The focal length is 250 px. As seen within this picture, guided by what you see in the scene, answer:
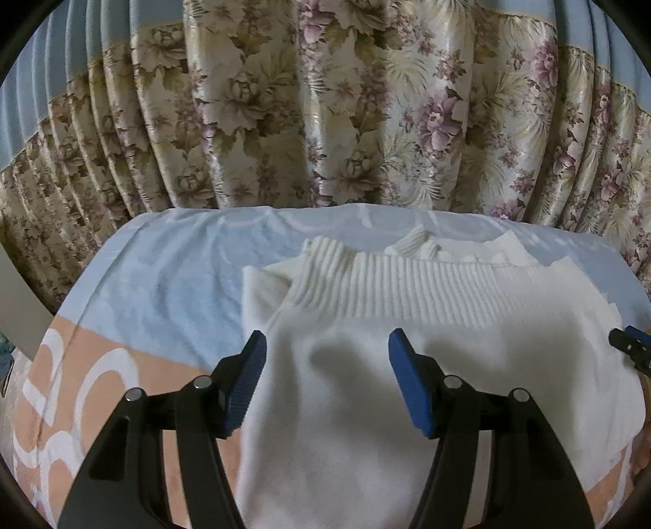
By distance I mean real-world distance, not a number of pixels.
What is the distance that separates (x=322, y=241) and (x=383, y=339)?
0.120 m

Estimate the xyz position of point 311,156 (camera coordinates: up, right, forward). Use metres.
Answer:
(0.234, -0.030, 0.492)

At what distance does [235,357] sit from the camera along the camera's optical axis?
0.092m

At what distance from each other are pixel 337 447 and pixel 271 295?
0.405ft

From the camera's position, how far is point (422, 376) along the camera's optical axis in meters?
0.080

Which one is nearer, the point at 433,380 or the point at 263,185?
the point at 433,380

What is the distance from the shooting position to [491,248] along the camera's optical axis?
10.32 inches

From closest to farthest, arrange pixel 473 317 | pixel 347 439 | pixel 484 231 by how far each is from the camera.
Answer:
pixel 347 439 < pixel 473 317 < pixel 484 231

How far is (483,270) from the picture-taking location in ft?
0.784

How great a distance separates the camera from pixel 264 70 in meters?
0.389

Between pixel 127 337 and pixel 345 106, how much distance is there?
1.652ft

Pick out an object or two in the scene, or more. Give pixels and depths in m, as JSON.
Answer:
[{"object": "floral curtain", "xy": [326, 102], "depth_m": 0.387}, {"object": "white knit sweater", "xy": [366, 387], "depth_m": 0.142}, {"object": "bed", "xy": [171, 285], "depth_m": 0.240}]

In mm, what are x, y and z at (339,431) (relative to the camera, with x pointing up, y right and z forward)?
(-94, 8, 121)

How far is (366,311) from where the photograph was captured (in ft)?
0.638

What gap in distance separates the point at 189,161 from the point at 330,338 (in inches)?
22.59

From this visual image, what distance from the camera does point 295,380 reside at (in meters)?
0.138

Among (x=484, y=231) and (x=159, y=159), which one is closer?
(x=484, y=231)

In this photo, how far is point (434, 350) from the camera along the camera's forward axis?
0.164 m
